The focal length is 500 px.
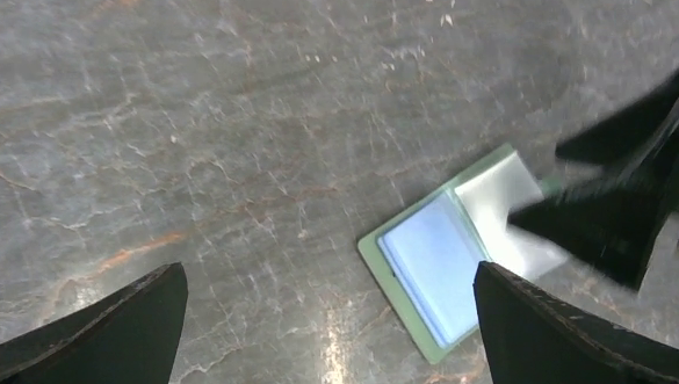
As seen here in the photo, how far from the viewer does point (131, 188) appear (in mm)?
318

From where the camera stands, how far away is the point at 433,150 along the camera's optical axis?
1.292 ft

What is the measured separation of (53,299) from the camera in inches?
11.48

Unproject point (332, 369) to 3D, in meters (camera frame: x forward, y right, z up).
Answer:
(0.335, -0.005, -0.120)

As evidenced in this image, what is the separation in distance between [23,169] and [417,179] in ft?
0.863

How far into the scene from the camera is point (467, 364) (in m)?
0.367

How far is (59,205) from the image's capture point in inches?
11.93

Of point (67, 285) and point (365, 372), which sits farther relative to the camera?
point (365, 372)

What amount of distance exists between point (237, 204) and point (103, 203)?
0.271 feet

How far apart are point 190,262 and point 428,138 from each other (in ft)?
0.659

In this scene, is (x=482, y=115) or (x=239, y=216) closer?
(x=239, y=216)

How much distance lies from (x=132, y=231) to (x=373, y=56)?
21.8cm

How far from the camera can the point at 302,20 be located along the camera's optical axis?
380 mm

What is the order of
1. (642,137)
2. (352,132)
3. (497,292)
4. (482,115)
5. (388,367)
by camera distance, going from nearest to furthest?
1. (497,292)
2. (642,137)
3. (388,367)
4. (352,132)
5. (482,115)

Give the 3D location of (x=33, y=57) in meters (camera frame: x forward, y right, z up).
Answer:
(0.315, -0.192, 0.084)

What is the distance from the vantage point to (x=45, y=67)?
1.039ft

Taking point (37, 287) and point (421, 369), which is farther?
point (421, 369)

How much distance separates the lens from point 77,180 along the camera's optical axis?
309mm

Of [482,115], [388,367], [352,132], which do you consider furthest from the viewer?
[482,115]

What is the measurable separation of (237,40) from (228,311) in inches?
7.45

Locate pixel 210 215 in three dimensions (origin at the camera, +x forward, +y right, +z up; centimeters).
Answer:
(33.0, -8.5, -1.6)

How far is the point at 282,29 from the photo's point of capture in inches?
14.71

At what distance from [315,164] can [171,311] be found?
9.28 inches
